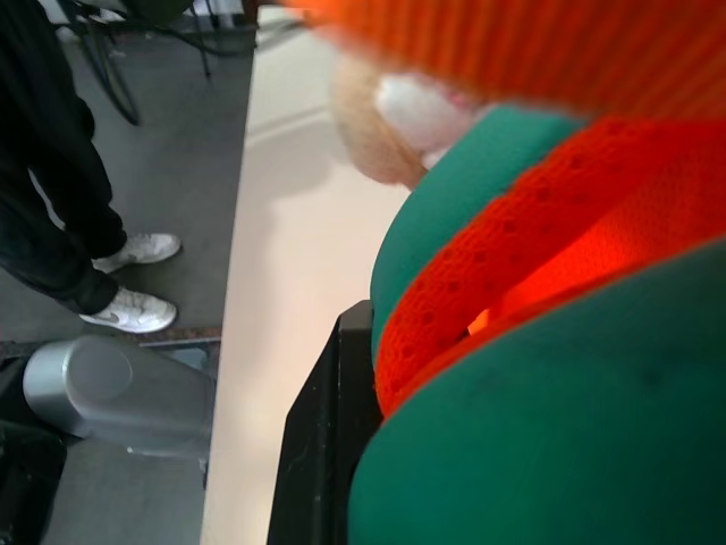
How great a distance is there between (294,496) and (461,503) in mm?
24

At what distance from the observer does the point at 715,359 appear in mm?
49

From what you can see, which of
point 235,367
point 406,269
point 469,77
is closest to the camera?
point 469,77

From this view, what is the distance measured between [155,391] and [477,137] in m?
0.446

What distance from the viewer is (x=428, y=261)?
60 mm

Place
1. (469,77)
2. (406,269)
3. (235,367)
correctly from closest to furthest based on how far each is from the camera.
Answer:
(469,77), (406,269), (235,367)

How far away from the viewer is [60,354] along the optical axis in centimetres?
36.0

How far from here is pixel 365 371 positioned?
0.068 m

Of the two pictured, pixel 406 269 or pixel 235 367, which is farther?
pixel 235 367

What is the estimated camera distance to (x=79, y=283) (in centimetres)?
99.4

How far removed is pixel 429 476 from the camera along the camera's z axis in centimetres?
5.2

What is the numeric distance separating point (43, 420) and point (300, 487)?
1.236 ft

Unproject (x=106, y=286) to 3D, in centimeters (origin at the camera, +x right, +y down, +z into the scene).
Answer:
(-58.6, 3.4, 103.8)

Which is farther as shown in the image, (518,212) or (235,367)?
(235,367)

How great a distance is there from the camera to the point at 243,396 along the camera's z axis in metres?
0.272

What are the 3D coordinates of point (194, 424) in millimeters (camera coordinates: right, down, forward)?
(-177, 166, 486)

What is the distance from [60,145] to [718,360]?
1112mm

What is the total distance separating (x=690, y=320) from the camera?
1.97 inches

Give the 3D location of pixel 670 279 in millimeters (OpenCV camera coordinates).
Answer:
(36, 1, 51)

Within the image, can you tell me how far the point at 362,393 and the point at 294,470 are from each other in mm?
15

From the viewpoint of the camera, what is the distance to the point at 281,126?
1.423ft

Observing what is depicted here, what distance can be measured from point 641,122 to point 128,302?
117.1 cm

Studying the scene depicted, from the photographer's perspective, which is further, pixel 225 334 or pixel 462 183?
pixel 225 334
